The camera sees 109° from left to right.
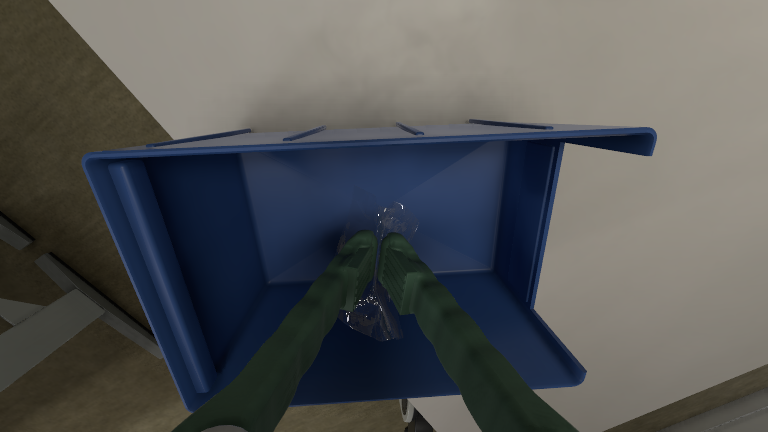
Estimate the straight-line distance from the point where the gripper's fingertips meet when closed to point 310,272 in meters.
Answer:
0.120

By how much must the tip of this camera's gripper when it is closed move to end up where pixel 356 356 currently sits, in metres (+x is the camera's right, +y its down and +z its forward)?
(-0.015, 0.072, 0.016)

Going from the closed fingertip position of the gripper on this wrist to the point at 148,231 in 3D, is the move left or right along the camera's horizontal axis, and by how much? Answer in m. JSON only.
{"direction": "left", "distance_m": 0.105}

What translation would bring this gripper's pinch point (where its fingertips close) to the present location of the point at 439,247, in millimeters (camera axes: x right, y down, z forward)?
(57, 6, 92)

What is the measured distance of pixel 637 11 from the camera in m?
0.208

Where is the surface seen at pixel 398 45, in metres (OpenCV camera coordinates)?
(0.011, -0.127, 0.209)

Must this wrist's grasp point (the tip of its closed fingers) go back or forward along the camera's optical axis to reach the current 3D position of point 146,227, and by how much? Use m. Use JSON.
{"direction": "back", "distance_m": 0.046}

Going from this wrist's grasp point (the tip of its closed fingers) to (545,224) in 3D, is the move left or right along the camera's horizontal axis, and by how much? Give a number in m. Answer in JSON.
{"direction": "right", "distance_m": 0.115}

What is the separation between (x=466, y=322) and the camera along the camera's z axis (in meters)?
0.108

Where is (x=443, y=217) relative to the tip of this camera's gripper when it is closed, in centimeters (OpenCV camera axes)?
(5.9, -2.2, 8.1)

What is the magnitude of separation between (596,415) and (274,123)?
525 millimetres

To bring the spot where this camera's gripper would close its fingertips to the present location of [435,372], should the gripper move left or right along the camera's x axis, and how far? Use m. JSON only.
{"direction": "right", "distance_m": 0.037}

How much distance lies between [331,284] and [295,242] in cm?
15.0

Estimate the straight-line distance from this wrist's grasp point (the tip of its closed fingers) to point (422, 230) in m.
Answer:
0.094

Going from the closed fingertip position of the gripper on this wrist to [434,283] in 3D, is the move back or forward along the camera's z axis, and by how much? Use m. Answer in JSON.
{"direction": "back", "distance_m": 0.043}

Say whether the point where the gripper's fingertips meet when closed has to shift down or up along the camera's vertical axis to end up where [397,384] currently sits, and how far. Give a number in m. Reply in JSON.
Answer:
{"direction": "down", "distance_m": 0.080}

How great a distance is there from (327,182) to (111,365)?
5.539ft

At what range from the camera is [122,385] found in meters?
1.291

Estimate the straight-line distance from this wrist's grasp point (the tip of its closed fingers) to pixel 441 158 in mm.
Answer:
109

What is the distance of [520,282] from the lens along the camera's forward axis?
0.741 feet
